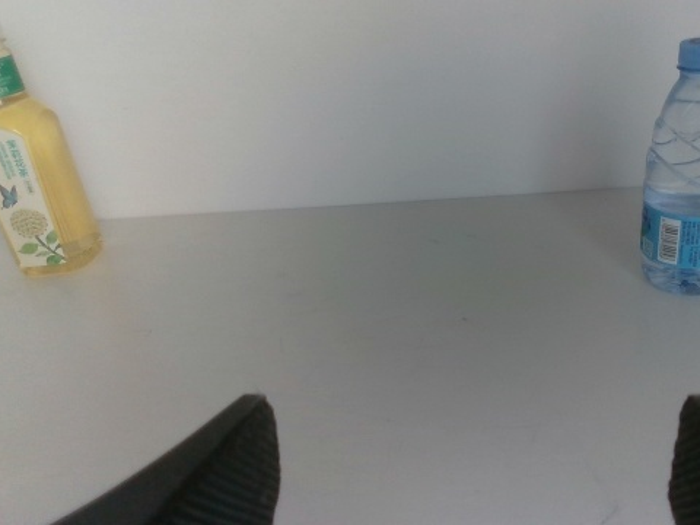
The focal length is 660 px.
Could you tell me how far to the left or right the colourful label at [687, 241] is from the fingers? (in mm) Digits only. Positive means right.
+149

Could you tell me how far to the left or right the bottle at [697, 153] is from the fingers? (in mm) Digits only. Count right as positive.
+149

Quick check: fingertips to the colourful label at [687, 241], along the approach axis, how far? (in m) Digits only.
0.303

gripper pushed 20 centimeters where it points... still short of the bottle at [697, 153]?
yep

